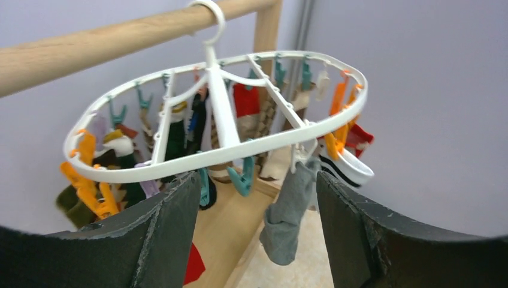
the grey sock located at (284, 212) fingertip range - 23.5 centimeters
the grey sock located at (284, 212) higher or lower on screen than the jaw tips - lower
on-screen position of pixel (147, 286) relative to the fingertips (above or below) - below
